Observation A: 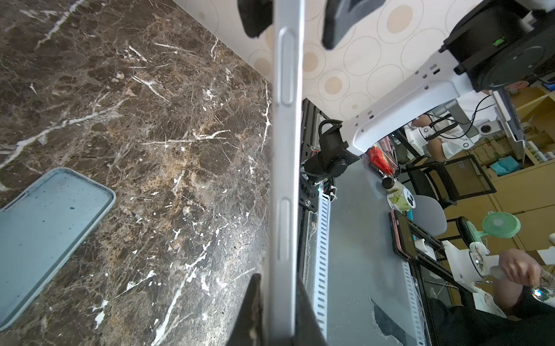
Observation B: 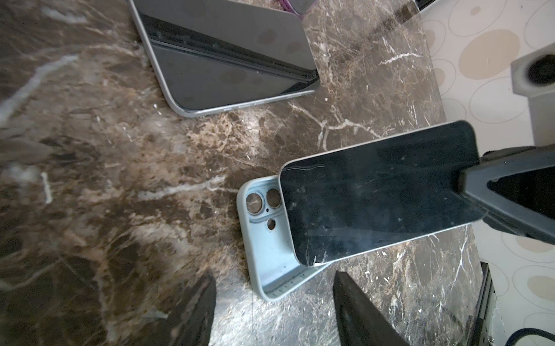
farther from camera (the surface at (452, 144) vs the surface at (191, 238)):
the surface at (452, 144)
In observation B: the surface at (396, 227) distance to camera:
13.6 centimeters
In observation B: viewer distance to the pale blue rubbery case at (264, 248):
13.5 centimeters
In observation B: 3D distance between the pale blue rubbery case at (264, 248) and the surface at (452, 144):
15.1 centimeters
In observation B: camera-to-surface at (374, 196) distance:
13.4 centimeters
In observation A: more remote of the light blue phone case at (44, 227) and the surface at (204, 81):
the surface at (204, 81)
